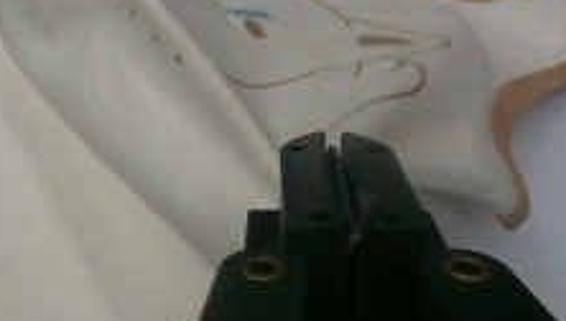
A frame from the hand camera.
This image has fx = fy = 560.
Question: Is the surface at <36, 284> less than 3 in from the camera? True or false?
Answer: False

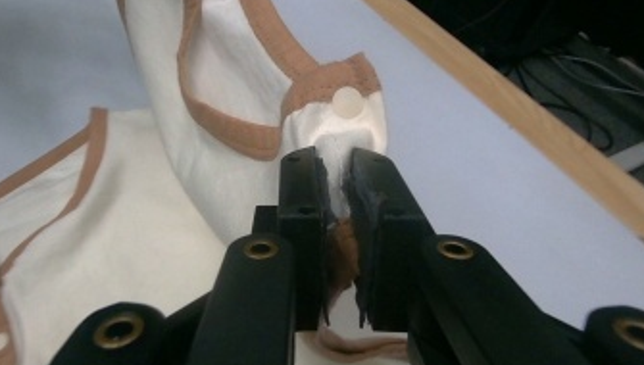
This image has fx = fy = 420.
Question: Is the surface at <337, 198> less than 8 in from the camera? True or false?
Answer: True

